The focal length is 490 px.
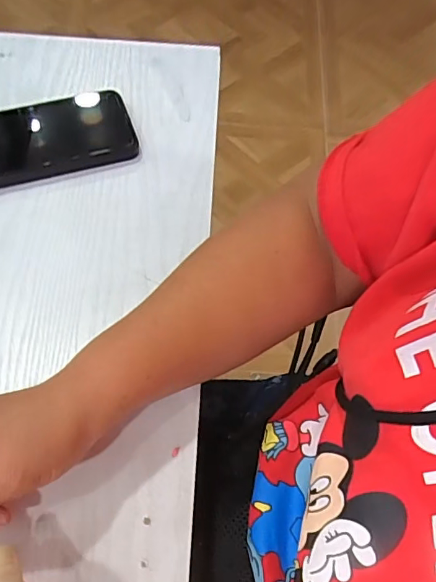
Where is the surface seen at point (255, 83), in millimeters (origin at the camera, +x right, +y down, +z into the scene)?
(88, -529, 1592)

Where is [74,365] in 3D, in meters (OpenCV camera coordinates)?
(-0.086, 0.047, 0.280)

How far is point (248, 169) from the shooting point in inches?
56.67

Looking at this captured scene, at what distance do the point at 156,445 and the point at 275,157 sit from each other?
1.22 m

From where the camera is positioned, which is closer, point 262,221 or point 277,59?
point 262,221

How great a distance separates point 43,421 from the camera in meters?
0.25

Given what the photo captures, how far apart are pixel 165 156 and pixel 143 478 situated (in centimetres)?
28.5

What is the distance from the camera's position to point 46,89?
1.592ft

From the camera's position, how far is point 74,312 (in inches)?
14.59

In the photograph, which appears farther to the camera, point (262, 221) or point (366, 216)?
point (262, 221)

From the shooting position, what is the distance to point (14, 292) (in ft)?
1.23

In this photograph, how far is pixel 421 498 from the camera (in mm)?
211

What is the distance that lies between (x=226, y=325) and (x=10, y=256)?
7.59 inches

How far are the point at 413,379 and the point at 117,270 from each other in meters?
0.24

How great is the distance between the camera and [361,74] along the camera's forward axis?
159.0 cm

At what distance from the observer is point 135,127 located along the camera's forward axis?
18.91 inches

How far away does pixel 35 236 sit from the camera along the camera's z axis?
1.331 feet

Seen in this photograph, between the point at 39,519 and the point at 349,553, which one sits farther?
the point at 39,519

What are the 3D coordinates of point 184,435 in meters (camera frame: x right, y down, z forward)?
(-0.024, 0.101, 0.322)

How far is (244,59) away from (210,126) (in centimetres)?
122.6

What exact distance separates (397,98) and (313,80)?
228mm

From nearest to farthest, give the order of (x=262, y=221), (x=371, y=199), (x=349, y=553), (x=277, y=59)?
(x=349, y=553), (x=371, y=199), (x=262, y=221), (x=277, y=59)

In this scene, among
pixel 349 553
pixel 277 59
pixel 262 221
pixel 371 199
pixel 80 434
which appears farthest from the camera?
pixel 277 59
